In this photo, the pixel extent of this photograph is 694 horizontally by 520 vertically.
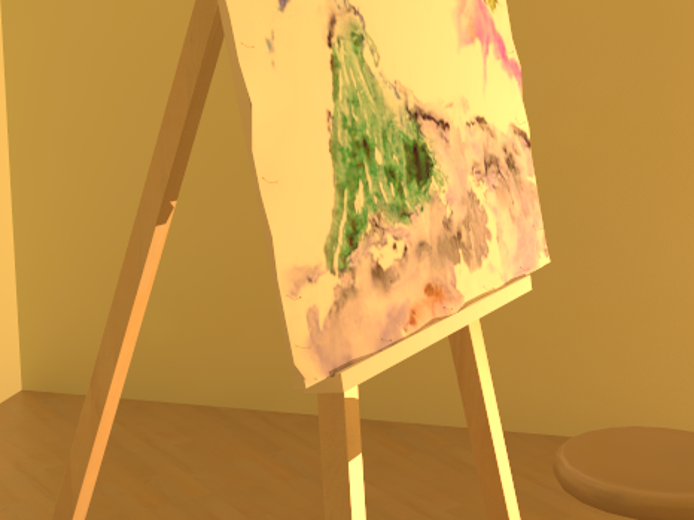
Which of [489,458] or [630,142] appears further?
[630,142]

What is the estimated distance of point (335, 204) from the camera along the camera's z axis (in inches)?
80.5

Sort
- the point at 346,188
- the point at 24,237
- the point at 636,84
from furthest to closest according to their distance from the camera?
the point at 24,237
the point at 636,84
the point at 346,188

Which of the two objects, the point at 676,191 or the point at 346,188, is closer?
the point at 346,188

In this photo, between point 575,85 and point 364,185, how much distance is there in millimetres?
1744

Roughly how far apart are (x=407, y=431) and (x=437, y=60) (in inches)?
69.5

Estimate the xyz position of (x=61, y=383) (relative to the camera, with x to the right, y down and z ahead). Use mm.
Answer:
(-926, 402, 4280)

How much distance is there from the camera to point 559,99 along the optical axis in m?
3.74

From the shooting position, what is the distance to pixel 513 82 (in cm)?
272

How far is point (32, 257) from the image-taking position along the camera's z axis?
13.8 feet

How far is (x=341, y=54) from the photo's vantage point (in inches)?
83.3

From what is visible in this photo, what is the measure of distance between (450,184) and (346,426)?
0.54m

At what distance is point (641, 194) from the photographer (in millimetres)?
3740

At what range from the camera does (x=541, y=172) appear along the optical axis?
12.4 feet

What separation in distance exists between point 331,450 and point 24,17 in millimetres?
2395

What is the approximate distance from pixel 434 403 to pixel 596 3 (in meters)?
1.26

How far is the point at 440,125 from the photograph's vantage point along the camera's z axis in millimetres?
2404

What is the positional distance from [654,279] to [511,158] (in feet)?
4.11

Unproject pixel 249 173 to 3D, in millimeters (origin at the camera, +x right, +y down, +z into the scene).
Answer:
(-293, -258, 3993)

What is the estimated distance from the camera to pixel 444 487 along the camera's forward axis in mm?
3508

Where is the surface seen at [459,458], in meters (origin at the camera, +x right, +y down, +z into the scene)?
(0.32, 0.56, 3.73)

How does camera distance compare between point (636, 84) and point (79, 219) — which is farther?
point (79, 219)

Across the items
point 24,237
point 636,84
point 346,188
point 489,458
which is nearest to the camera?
point 346,188
